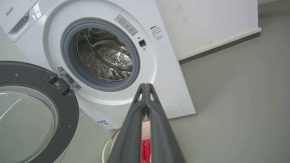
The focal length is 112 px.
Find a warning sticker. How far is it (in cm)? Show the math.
Pixel: (125, 21)
Edges: (117, 16), (135, 33)
Apparent size = √((135 − 117)² + (33 − 16)²) = 25 px
Real size ≈ 8.3 cm
Distance = focal length × real size ÷ apparent size = 112 × 8.3 ÷ 25 = 37.2 cm
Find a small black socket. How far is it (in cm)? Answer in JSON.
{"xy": [141, 43], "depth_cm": 42.1}
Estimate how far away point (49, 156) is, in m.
0.473
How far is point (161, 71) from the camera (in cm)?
46.3
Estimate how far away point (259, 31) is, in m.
0.844
